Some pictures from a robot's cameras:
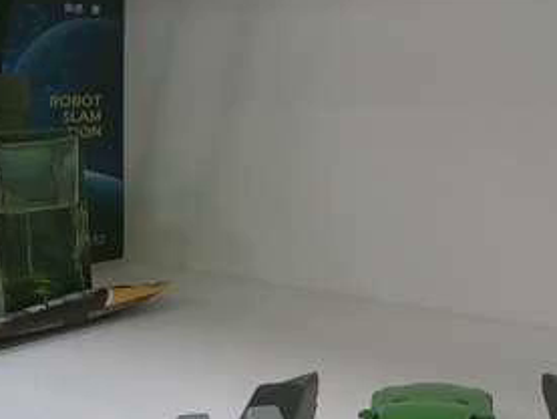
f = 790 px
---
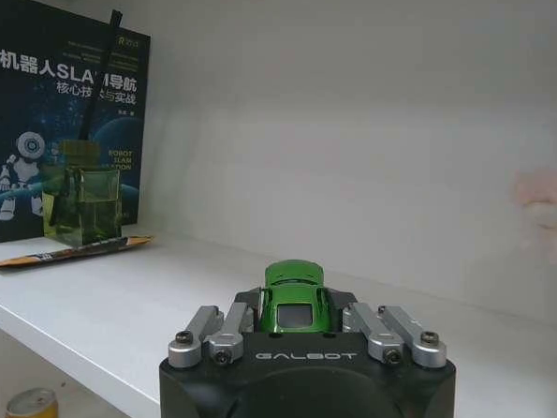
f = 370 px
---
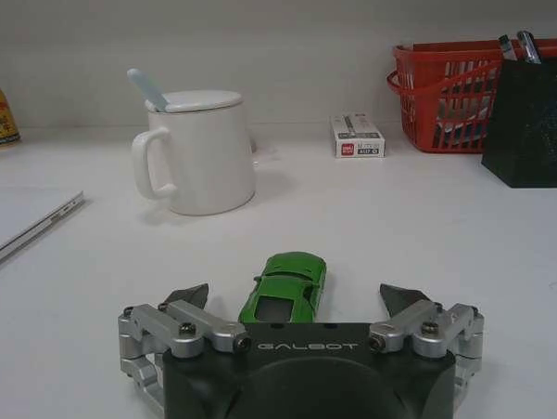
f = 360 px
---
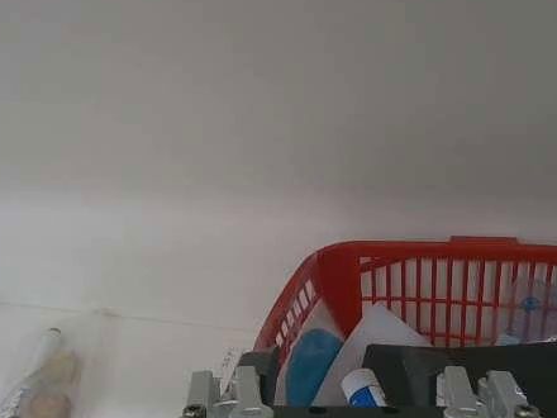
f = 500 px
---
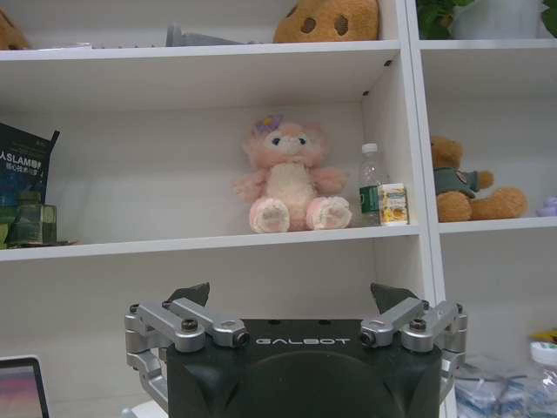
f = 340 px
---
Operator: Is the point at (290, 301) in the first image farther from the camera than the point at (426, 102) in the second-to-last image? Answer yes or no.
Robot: Yes
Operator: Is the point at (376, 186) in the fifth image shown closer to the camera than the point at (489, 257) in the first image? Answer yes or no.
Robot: No
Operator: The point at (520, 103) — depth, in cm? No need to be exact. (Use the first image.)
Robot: 34
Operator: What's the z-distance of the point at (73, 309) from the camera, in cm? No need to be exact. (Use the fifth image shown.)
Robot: 78
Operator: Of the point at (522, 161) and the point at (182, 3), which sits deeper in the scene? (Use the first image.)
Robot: point at (182, 3)
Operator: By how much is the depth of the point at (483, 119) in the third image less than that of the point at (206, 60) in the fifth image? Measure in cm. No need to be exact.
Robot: 22
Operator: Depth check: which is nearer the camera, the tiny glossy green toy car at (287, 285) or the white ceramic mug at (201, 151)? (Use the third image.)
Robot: tiny glossy green toy car
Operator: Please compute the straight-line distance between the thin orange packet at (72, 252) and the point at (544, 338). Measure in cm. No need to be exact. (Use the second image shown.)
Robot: 41
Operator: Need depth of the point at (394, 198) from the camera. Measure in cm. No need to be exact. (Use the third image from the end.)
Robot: 33
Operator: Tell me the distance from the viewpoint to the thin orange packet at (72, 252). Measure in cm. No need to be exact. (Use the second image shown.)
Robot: 36
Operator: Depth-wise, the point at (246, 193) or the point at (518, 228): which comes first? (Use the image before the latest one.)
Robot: point at (518, 228)
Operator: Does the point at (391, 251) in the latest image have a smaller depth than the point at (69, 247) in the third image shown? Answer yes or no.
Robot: No
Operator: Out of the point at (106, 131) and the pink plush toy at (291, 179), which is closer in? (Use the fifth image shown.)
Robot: pink plush toy at (291, 179)
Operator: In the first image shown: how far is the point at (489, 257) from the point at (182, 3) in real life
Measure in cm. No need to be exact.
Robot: 24
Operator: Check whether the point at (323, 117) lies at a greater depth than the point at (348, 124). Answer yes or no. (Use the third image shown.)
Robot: Yes
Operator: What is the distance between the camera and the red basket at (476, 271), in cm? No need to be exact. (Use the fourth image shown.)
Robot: 35
